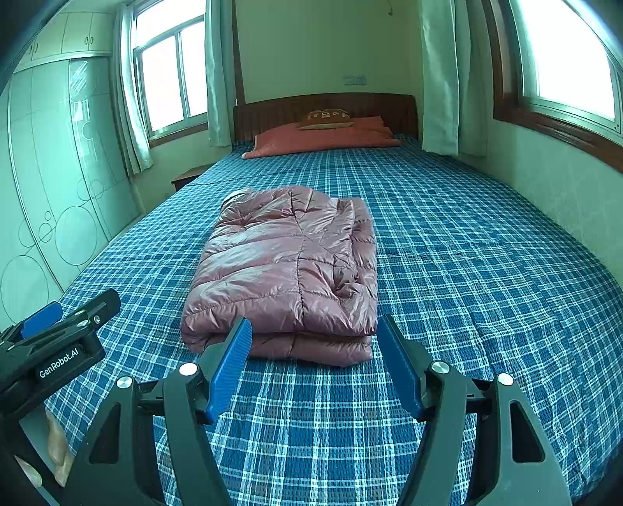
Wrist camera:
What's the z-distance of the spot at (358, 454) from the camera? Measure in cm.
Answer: ~16.1 cm
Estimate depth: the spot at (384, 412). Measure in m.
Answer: ~0.194 m
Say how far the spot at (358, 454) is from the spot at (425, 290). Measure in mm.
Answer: ~244 mm
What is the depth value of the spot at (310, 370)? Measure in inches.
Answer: ~9.6 in
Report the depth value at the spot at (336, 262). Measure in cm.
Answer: ~29.2 cm
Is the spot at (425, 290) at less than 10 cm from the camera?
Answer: Nope
